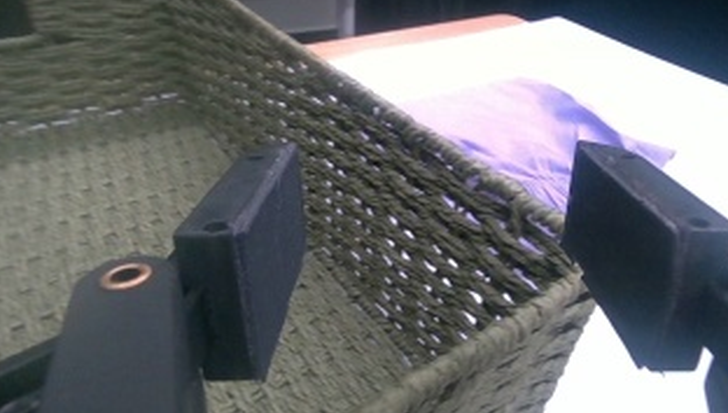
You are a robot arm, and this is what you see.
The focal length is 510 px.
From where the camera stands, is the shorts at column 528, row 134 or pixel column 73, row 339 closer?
pixel column 73, row 339
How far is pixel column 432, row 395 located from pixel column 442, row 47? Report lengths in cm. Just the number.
55.8
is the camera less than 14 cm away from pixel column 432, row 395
Yes.
